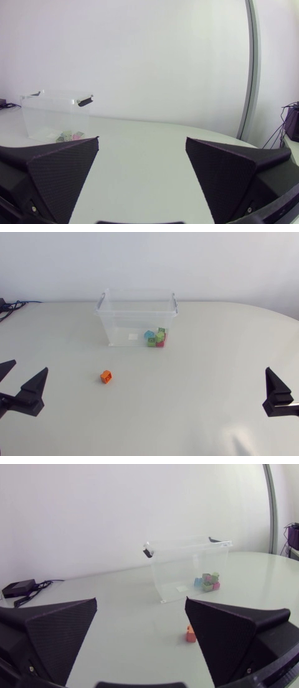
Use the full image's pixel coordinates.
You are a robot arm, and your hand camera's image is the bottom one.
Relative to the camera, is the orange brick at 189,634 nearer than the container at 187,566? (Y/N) Y.
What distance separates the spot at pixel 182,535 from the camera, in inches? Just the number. 31.9
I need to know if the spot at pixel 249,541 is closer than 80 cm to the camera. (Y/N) N.
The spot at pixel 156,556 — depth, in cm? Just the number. 38.6
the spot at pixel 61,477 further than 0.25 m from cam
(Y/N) Y.
